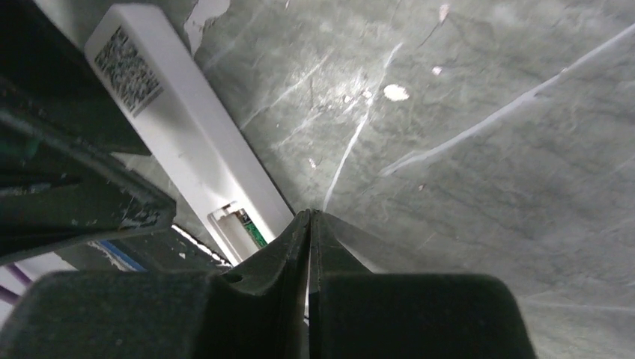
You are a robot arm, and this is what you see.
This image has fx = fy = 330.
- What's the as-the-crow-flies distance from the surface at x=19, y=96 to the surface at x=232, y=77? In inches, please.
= 2.8
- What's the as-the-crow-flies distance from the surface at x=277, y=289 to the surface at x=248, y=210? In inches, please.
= 3.1
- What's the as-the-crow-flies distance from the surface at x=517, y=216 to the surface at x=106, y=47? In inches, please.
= 6.8
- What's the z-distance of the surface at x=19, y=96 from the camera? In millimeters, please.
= 83
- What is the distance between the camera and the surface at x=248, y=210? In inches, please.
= 5.4
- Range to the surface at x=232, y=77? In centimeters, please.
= 13.8
